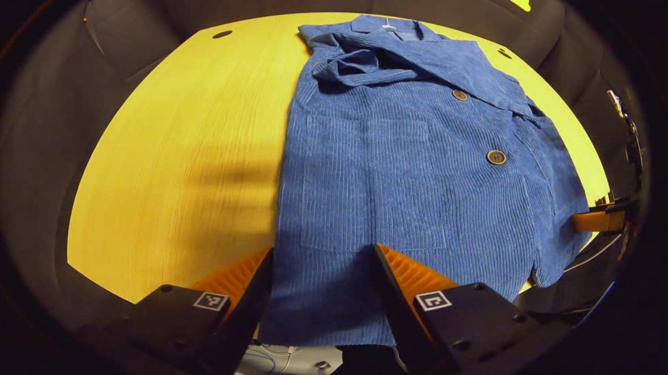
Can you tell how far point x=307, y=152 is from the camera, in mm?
190 millimetres from the camera.
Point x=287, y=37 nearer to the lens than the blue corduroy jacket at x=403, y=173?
Nope
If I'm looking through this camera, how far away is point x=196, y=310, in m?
Somewhere near 0.061 metres.
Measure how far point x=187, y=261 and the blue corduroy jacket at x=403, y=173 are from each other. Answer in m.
It comes to 0.213 metres.
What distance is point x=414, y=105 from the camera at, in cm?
Its depth is about 21.9 centimetres.
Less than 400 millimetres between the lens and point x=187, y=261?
Yep
